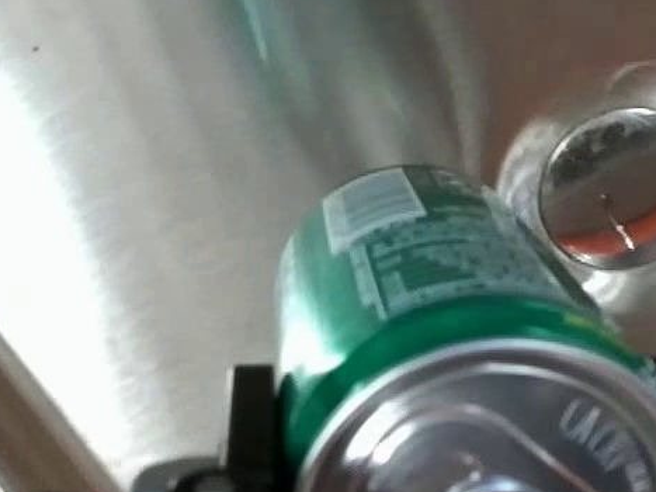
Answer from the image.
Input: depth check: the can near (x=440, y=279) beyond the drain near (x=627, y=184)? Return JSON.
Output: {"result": false}
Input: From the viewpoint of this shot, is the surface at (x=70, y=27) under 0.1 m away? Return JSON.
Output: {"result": false}
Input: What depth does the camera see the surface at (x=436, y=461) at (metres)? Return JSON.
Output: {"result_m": 0.131}
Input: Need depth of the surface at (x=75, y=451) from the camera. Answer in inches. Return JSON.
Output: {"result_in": 10.4}
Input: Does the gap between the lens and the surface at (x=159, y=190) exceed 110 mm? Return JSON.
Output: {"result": true}
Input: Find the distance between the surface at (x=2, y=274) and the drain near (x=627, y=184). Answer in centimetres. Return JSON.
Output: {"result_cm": 15.8}
